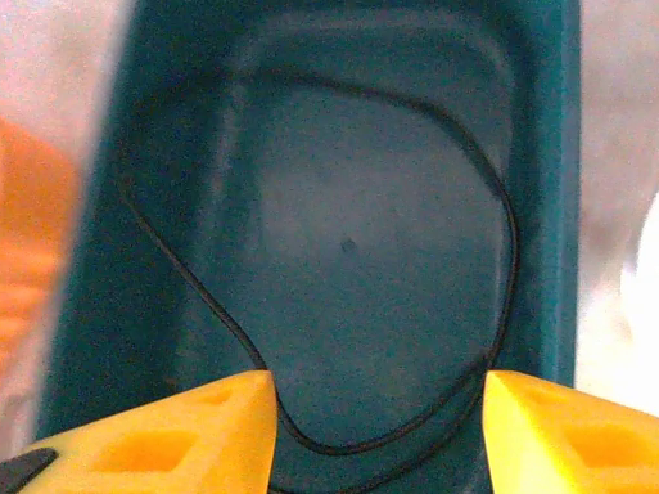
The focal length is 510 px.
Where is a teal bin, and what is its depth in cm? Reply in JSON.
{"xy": [338, 223], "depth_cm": 22.4}
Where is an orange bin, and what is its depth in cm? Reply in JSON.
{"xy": [21, 182], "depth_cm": 19.9}
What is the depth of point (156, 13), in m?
0.20
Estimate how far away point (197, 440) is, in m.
0.07
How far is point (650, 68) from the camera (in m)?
0.22
